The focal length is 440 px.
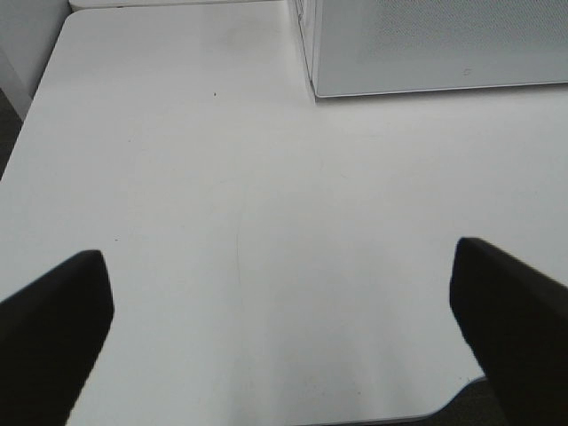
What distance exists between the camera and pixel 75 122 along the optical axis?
53.9cm

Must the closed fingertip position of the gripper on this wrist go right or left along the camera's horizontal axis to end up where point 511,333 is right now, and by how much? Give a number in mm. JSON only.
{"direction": "right", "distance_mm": 50}

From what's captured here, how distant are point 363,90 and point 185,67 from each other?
246 millimetres

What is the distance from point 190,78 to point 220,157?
15.4cm

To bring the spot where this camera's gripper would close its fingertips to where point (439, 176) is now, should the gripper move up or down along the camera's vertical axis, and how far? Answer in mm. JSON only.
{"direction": "up", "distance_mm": 51}

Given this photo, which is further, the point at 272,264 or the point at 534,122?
the point at 534,122

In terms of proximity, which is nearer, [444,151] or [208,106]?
[444,151]

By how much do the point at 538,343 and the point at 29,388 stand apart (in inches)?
3.92

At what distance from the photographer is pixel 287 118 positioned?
53.9 cm

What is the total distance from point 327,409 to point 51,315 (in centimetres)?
29.2

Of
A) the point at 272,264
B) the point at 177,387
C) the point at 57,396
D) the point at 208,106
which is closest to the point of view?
the point at 57,396

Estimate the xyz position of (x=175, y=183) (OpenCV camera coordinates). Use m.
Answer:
(-0.116, -0.011, 0.477)

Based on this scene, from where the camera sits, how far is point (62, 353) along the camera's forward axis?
98mm

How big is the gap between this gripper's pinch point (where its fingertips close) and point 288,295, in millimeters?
279

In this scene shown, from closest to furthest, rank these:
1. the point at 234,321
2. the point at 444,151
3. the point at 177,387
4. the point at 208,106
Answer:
the point at 177,387, the point at 234,321, the point at 444,151, the point at 208,106

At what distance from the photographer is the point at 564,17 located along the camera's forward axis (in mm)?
481

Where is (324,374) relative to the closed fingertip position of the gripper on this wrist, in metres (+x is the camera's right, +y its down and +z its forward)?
(0.034, 0.112, 0.231)

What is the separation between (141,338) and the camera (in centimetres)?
37.2

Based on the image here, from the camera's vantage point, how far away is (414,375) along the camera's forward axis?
1.150 ft

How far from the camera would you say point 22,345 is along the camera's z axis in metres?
0.084

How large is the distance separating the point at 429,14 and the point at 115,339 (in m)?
0.439

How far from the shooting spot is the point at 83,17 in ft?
2.251

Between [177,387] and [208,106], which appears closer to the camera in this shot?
[177,387]

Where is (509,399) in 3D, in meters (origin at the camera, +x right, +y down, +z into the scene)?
(0.051, 0.046, 0.099)

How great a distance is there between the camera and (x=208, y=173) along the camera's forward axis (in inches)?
19.08

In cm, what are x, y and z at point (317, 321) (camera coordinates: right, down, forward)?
(3.0, 11.1, 37.9)

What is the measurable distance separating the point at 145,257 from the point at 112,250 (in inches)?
1.37
